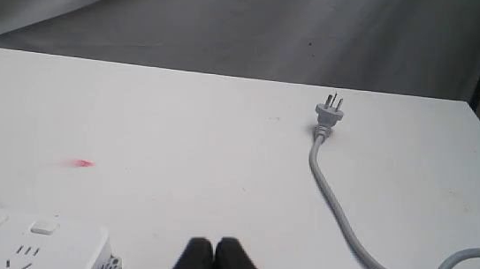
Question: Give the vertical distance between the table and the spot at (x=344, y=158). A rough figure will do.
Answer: approx. 0 millimeters

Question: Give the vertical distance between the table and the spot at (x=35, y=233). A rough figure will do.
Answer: approx. 31 millimeters

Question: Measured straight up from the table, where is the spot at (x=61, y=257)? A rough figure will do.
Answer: approx. 33 millimeters

